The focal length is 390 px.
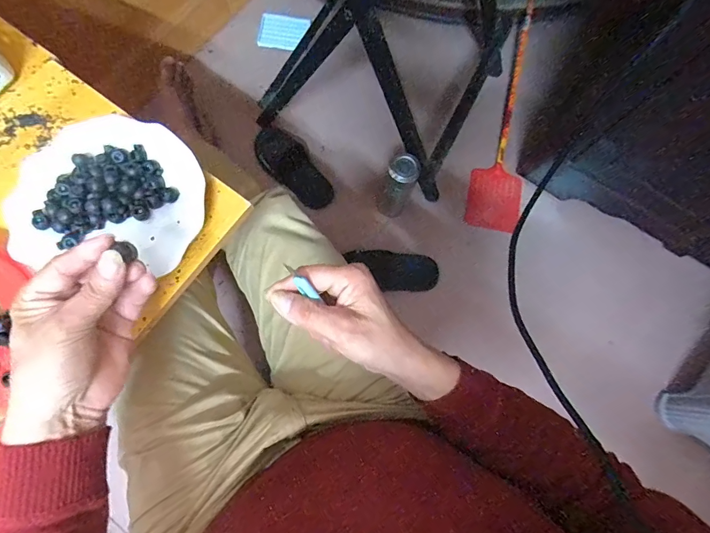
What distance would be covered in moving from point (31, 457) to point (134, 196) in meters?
0.231

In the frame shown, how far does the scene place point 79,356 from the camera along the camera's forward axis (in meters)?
0.260

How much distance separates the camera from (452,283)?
91.5 cm

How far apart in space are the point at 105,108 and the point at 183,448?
371mm

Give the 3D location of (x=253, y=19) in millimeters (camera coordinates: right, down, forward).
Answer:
(-261, -637, 974)

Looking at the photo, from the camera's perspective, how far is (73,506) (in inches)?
10.52

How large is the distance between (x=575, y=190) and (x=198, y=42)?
3.175 feet

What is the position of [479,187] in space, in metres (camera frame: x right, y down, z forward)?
(0.303, -0.194, 0.957)

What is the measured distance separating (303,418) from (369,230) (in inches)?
24.09

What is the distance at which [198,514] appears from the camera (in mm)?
364

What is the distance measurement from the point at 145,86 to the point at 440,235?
74.6 centimetres

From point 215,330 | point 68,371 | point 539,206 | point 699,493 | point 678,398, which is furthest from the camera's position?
point 699,493

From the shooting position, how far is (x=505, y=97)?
95.4cm

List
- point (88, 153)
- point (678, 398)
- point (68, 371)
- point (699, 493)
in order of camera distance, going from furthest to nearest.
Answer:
point (699, 493), point (678, 398), point (88, 153), point (68, 371)

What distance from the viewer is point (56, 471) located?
0.264 m

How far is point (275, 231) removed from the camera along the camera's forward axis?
52.6cm

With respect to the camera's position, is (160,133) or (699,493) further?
(699,493)

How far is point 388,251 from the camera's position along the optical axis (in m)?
0.944

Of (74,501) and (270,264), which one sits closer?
(74,501)

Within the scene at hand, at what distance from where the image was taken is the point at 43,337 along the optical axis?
249mm

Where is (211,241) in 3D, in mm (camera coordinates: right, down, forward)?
(-147, -26, 389)

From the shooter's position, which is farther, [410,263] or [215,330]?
[410,263]

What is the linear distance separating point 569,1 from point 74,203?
857mm
